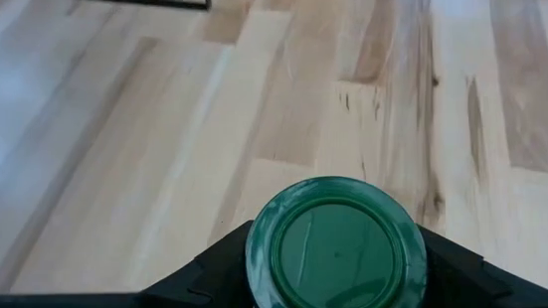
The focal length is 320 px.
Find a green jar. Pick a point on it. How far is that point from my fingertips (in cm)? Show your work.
Where the fingertips would meet: at (319, 238), depth ≈ 11.0 cm
Green jar: at (336, 260), depth ≈ 7.5 cm
Ahead = object depth - fingertip depth = 7.5 - 11.0 = -3.5 cm
Right of the fingertips ≈ 0.1 cm
Down from the fingertips ≈ -0.1 cm
Total distance = √(ahead² + right² + down²) = √((-3.5)² + 0.1² + (-0.1)²) = 3.5 cm
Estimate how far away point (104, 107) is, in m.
0.25
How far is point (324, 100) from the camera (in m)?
0.25
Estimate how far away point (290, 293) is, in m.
0.07
